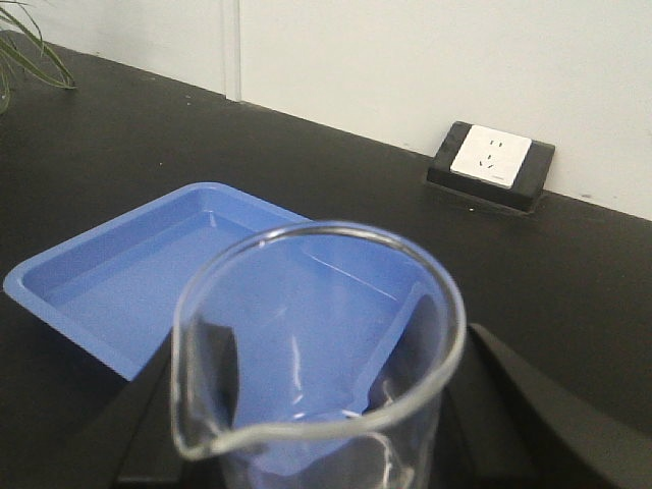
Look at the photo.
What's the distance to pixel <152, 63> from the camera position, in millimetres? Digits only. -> 1067
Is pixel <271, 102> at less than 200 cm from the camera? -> Yes.
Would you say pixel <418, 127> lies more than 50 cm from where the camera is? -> Yes.
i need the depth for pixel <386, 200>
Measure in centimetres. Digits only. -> 68.0
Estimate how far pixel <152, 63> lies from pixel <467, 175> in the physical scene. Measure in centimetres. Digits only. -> 72.3
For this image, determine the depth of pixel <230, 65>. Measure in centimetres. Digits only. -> 95.4
